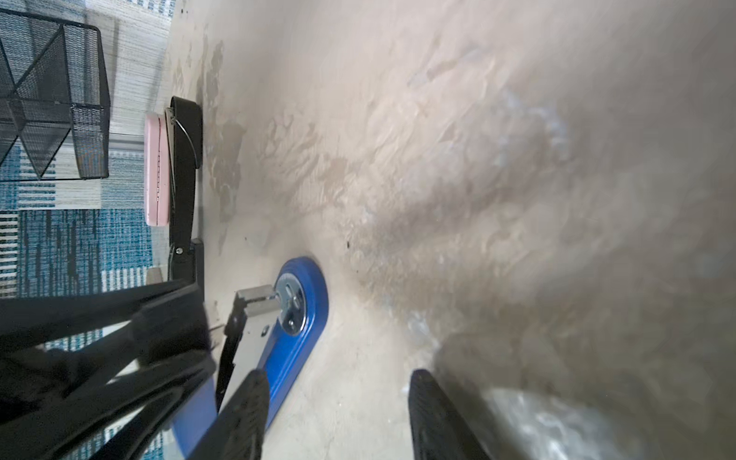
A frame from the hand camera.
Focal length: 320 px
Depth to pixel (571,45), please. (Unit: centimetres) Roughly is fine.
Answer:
7 centimetres.
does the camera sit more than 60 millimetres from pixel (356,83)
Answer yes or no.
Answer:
Yes.
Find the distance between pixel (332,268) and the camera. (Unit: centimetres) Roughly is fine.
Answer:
14 centimetres.
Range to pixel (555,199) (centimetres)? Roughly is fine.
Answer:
8 centimetres.
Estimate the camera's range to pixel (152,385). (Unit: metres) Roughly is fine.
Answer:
0.11 metres.
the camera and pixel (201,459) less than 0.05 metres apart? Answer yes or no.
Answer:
No.
